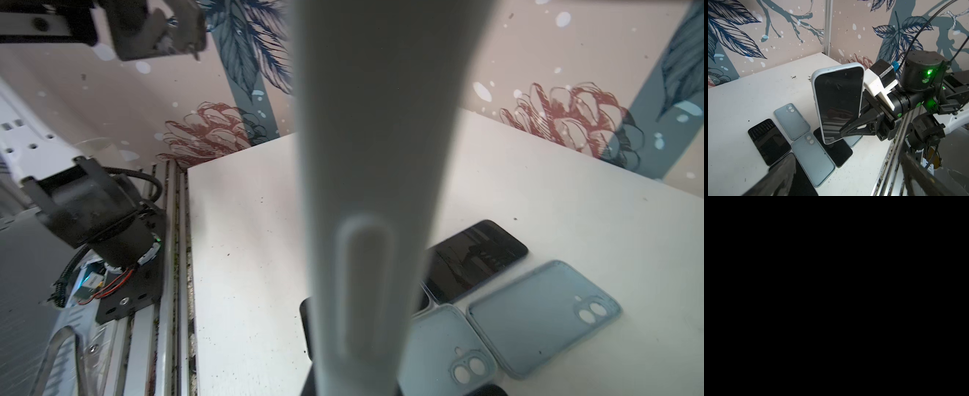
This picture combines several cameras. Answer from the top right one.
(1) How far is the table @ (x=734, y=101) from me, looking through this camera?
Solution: Maybe 47.1 centimeters.
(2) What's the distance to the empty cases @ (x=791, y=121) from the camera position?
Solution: Maybe 43.8 centimeters.
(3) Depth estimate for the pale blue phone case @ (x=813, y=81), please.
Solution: Around 13.4 centimeters.
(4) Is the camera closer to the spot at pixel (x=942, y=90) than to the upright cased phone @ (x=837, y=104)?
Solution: Nope
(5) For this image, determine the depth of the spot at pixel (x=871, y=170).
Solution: About 35.3 centimeters.
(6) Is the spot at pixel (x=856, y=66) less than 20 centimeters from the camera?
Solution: Yep
